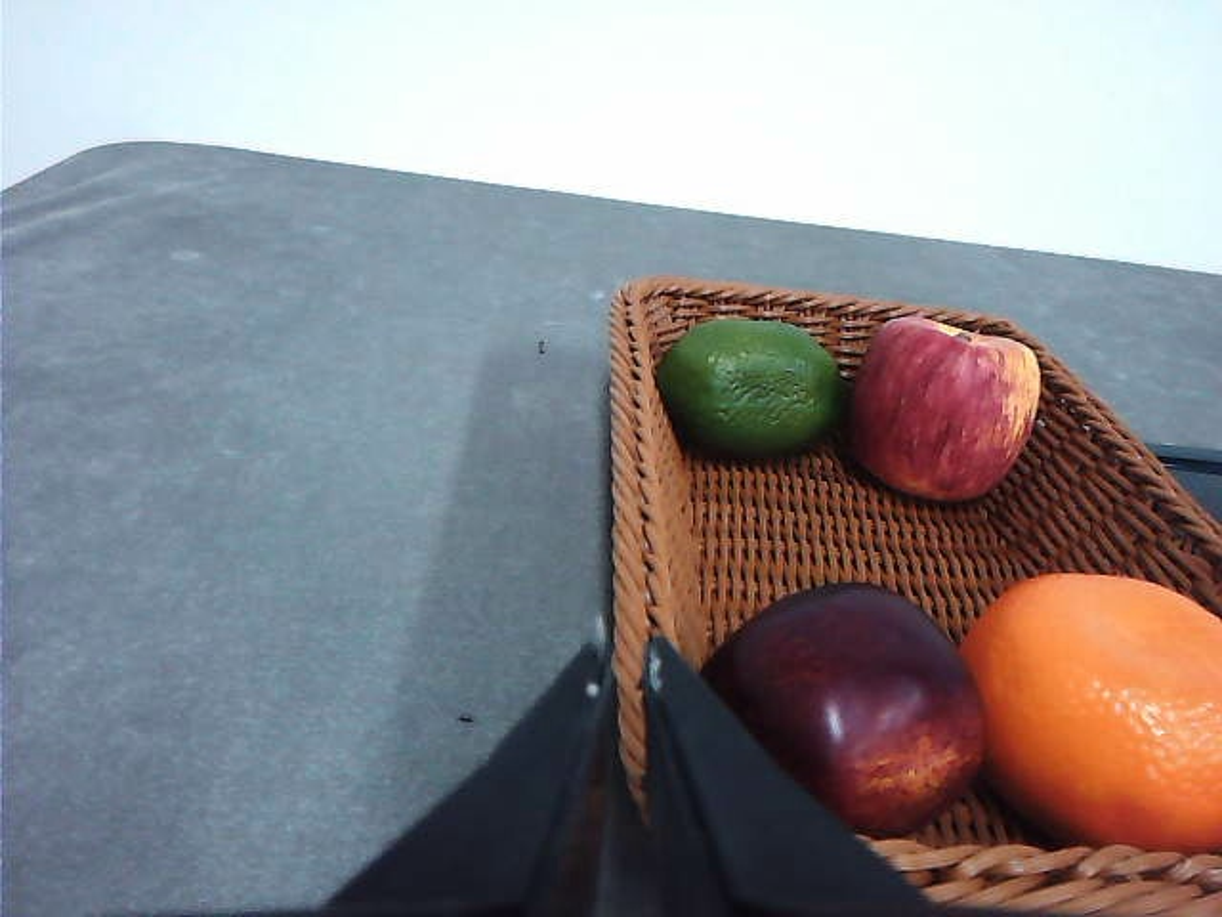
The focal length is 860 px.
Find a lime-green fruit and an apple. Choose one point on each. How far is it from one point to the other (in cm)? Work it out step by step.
Lime-green fruit: pixel (753, 390), depth ≈ 34.5 cm
Apple: pixel (944, 396), depth ≈ 32.9 cm
Gap in the image plane ≈ 7.0 cm
Depth gap = 34.5 - 32.9 = 1.6 cm
Distance = sqrt(gap in the image plane^2 + depth gap^2) = sqrt(7.0^2 + 1.6^2) = 7.2 cm
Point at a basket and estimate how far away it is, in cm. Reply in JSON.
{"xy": [715, 535], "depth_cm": 32.7}
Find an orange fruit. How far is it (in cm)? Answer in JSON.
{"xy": [1096, 669], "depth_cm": 21.0}
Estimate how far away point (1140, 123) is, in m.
0.698
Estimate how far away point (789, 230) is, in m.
0.720
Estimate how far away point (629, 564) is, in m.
0.223
